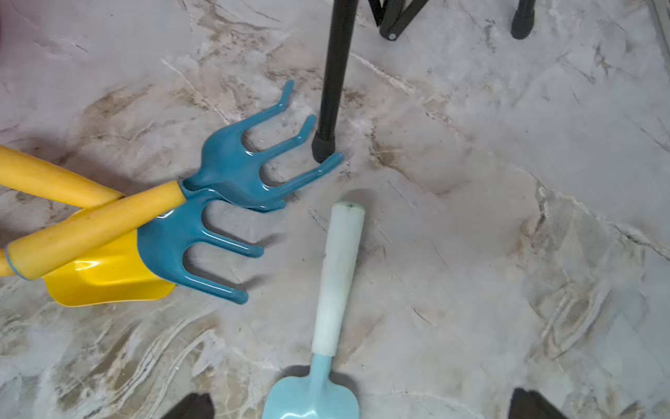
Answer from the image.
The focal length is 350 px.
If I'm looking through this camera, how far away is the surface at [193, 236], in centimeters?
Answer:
27.0 cm
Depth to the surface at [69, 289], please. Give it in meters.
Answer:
0.263 m
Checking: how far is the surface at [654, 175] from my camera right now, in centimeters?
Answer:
27.5 cm
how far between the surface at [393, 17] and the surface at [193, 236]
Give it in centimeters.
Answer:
22.5 cm
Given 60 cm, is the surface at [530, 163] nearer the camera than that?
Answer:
yes
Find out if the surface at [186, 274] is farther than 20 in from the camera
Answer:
no
